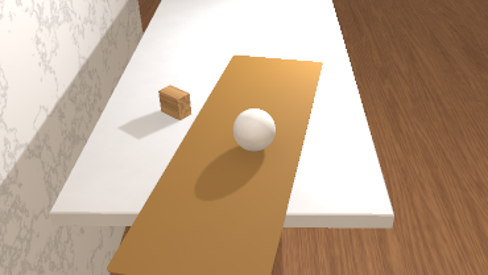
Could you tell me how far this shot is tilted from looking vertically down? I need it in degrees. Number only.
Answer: 56
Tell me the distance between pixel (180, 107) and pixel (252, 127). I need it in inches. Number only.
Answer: 7.3
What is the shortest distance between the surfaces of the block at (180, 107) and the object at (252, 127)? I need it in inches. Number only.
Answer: 5.1
